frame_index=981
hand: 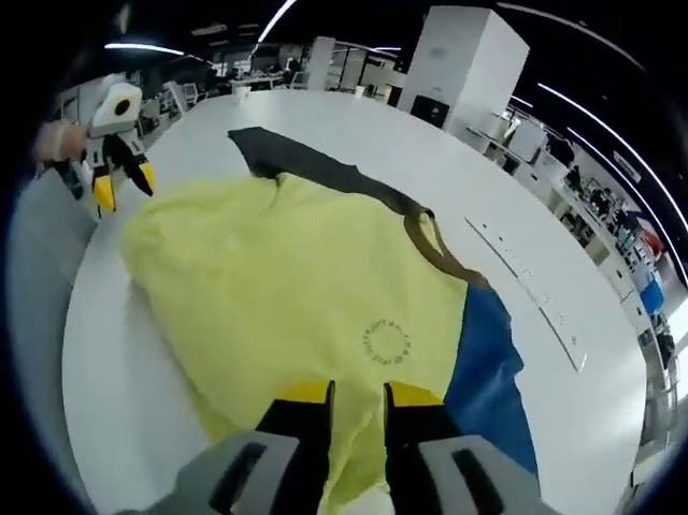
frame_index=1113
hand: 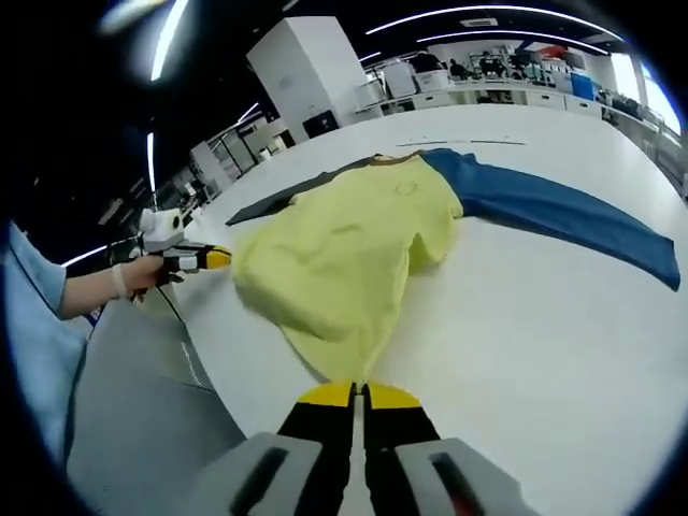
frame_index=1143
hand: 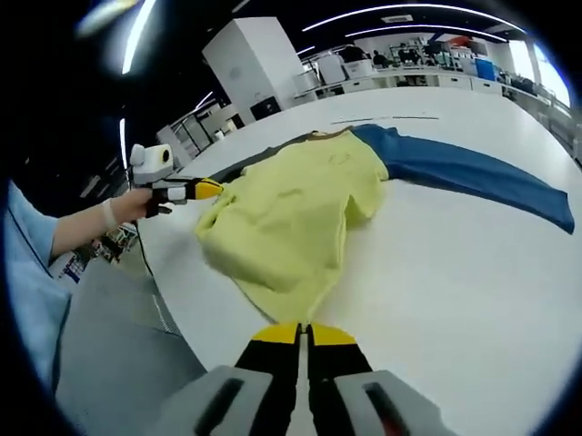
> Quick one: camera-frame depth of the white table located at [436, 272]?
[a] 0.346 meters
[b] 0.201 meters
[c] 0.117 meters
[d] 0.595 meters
[c]
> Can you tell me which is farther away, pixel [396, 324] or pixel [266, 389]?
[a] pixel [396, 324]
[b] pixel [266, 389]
[a]
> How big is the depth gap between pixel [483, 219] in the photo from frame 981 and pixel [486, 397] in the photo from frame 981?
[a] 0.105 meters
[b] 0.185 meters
[b]
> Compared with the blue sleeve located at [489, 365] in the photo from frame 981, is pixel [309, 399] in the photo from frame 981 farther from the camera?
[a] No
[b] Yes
[a]
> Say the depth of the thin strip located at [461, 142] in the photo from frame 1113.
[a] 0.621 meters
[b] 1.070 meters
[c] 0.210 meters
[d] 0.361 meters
[d]
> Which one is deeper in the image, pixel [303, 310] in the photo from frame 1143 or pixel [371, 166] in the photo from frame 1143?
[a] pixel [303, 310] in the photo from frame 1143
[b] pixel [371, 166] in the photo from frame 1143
[b]
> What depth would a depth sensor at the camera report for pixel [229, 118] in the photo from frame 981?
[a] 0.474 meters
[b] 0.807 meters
[a]
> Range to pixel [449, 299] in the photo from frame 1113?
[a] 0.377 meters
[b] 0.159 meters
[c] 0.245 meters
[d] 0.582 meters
[b]
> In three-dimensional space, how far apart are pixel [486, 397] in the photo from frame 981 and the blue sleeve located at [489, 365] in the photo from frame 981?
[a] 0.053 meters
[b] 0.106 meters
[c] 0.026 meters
[c]
